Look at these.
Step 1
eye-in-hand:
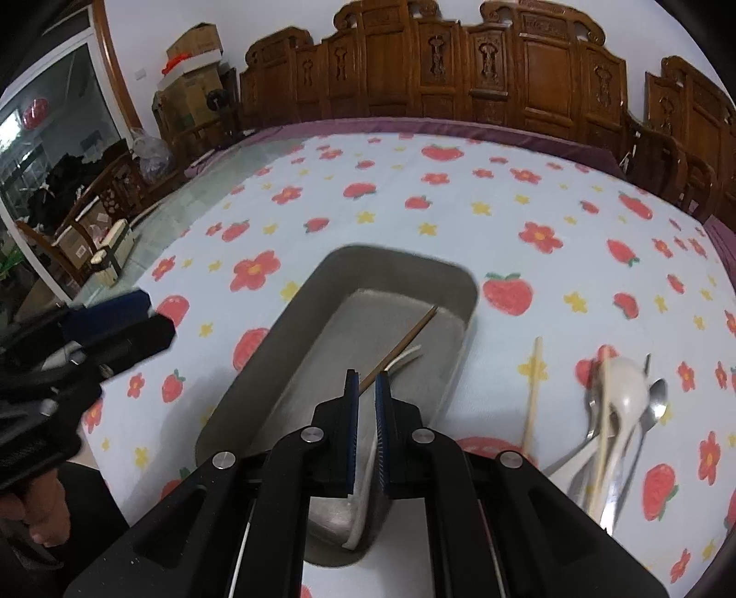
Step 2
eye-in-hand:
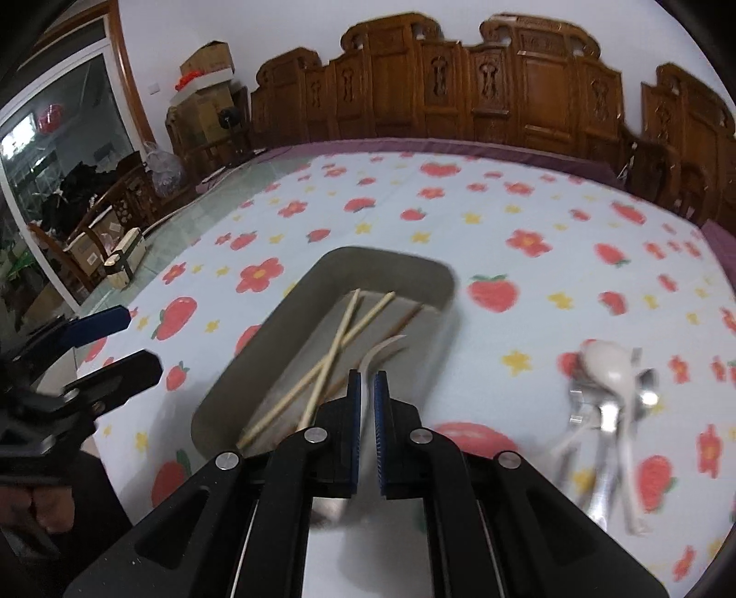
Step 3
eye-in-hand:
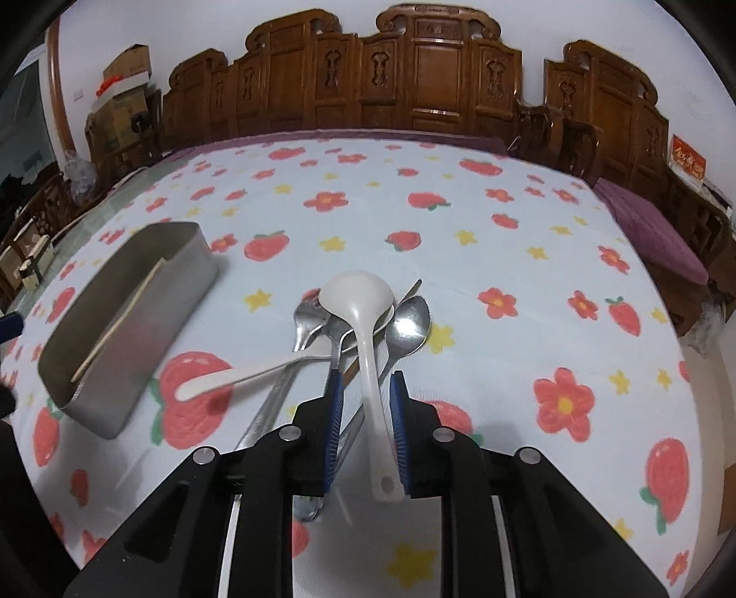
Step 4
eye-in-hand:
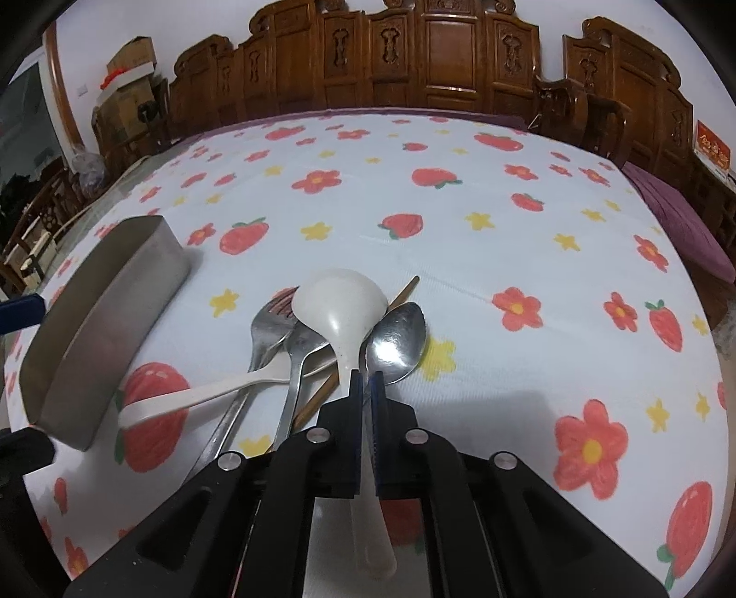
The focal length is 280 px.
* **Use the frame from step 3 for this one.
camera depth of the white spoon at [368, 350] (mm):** 175
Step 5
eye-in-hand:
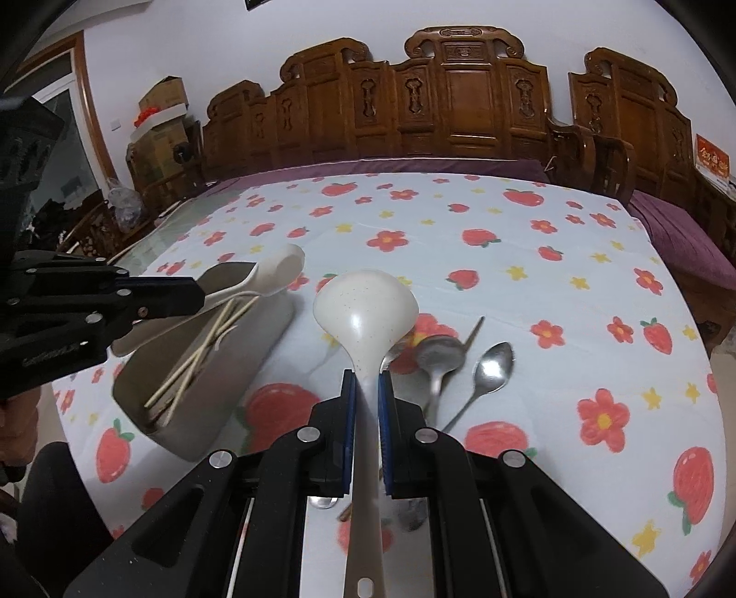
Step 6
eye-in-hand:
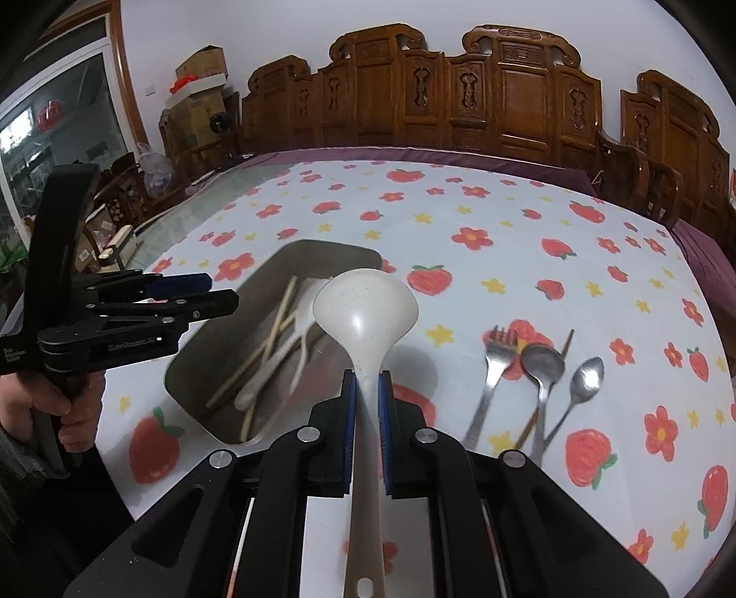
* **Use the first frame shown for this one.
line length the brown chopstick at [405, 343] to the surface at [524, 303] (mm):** 116
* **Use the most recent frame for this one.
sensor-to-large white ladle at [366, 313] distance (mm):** 134
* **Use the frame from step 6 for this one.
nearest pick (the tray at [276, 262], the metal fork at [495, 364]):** metal fork
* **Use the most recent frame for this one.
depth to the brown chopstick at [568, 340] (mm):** 221
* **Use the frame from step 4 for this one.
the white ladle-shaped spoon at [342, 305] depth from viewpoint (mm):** 145
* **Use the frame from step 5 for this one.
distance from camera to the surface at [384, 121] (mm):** 1085
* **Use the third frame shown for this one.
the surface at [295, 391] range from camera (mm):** 173
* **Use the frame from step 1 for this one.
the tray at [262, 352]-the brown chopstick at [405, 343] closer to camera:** tray
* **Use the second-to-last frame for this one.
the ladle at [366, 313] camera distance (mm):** 135
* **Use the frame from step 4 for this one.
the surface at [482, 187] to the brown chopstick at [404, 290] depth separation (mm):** 77
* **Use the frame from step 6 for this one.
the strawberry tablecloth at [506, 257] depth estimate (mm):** 318
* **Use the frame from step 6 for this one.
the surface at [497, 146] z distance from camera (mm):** 958
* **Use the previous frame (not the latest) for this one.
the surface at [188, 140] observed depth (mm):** 1548
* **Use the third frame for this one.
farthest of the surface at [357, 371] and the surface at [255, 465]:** surface at [357, 371]
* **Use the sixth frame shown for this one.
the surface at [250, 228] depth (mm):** 474
